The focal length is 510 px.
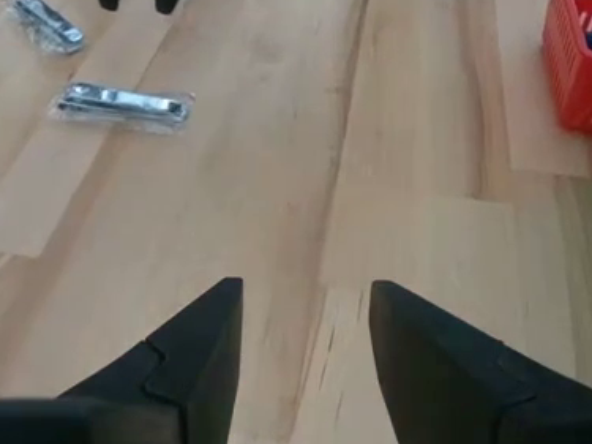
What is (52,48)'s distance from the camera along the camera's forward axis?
34.7cm

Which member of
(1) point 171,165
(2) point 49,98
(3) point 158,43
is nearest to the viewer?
(1) point 171,165

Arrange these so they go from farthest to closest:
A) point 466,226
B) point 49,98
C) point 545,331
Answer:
point 49,98 > point 466,226 > point 545,331

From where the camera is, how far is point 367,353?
0.725ft

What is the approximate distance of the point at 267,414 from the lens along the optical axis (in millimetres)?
205

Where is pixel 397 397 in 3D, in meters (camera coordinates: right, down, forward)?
(0.017, 0.030, 0.090)

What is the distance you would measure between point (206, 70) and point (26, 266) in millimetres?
168

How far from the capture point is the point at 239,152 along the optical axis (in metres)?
0.290

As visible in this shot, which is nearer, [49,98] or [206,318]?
[206,318]

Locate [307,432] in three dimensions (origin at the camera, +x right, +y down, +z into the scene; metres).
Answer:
(0.004, 0.082, 0.202)

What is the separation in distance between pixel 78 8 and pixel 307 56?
0.185 m

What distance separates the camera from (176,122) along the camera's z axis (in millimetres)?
304

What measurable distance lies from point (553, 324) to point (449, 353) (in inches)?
7.21

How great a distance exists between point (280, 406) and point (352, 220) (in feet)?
0.327

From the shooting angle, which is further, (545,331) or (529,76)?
(529,76)

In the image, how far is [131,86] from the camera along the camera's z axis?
12.76 inches

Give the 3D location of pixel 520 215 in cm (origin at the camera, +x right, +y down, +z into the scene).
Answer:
(11.4, -0.3, 26.6)

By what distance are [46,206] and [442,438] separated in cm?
24.9

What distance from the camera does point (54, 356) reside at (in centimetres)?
21.7

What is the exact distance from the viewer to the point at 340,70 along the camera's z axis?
334 millimetres

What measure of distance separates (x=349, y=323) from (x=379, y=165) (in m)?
0.097

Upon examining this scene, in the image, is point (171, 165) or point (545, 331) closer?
point (545, 331)

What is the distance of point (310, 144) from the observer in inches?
11.56
